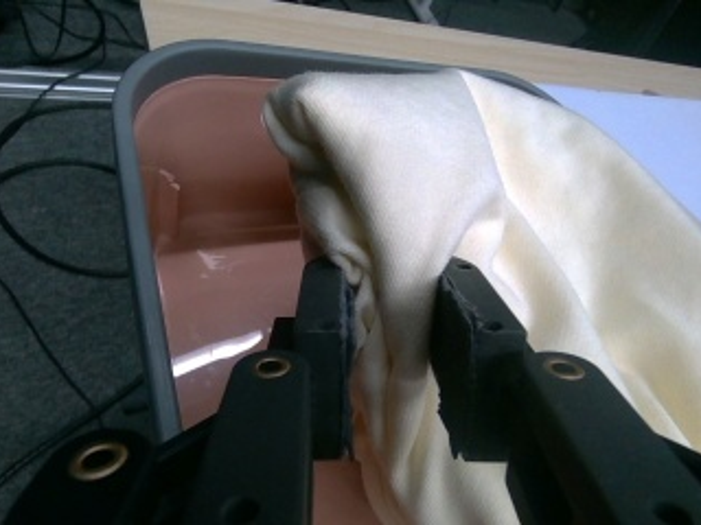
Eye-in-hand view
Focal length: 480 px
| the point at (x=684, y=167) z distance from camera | 44.2 cm |
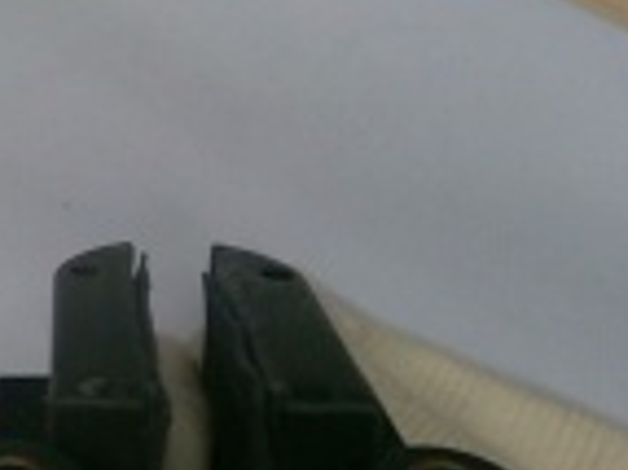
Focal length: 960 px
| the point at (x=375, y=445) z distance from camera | 7.6 cm |
